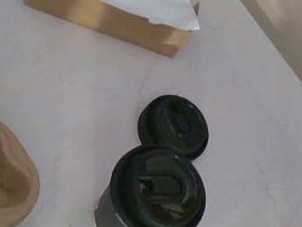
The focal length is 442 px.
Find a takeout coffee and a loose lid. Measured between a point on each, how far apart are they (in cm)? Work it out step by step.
Takeout coffee: pixel (157, 197), depth: about 37.5 cm
Loose lid: pixel (174, 122), depth: about 52.7 cm
Difference in the image plane: about 7.5 cm
Depth difference = 52.7 - 37.5 = 15.2 cm
Total distance = sqrt(difference in the image plane^2 + depth difference^2) = sqrt(7.5^2 + 15.2^2) = 16.9 cm
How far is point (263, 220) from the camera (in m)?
0.57
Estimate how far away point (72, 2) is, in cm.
52.5
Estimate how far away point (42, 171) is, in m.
0.47
